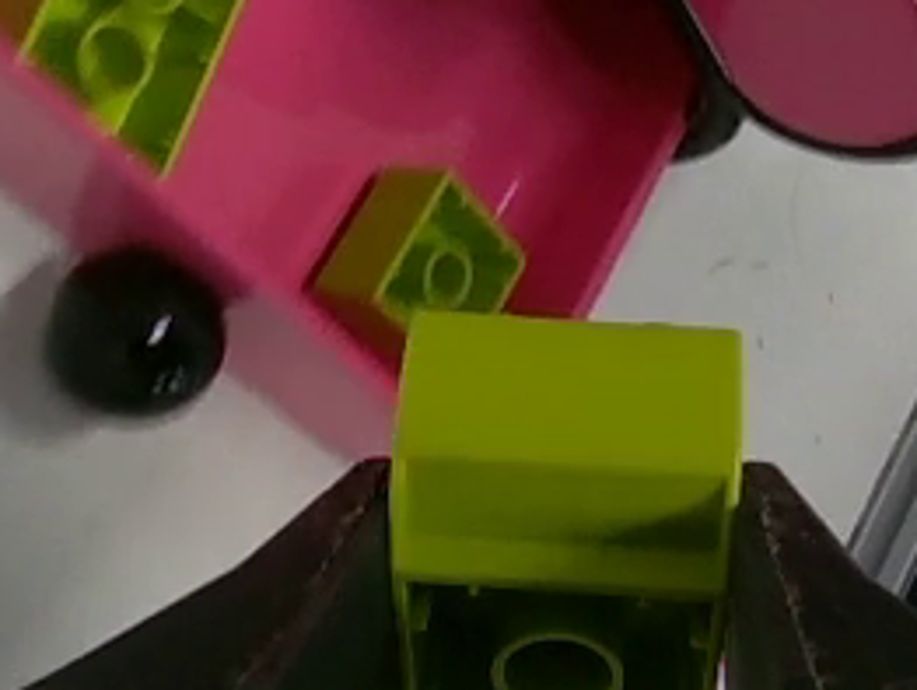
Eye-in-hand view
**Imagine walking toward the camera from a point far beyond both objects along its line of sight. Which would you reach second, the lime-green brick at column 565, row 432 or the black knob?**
the lime-green brick

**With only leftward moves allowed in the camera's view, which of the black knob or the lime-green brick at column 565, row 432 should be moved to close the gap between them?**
the lime-green brick

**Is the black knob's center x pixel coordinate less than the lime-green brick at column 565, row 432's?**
yes

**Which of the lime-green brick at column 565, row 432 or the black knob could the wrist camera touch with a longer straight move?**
the black knob

